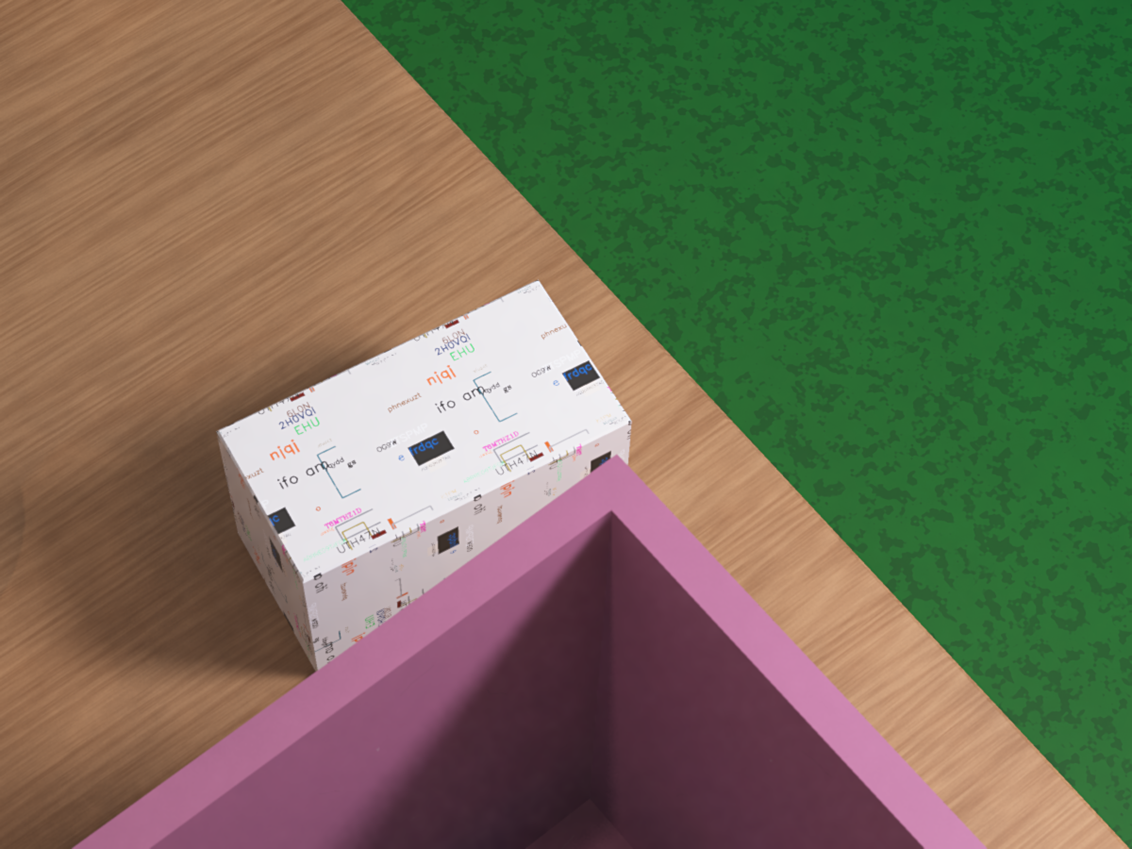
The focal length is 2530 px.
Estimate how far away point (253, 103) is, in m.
1.000
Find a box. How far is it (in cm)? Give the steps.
Position in the image: (415, 464)
Endpoints: (253, 559), (579, 344)
Size in the image = sqrt((579 - 253)**2 + (559 - 344)**2) = 391 px
Real size ~ 13.8 cm
Depth = focal length * real size / size in the image = 2530 * 13.8 / 391 = 89.3 cm
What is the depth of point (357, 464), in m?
0.835
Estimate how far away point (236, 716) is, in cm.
87.5
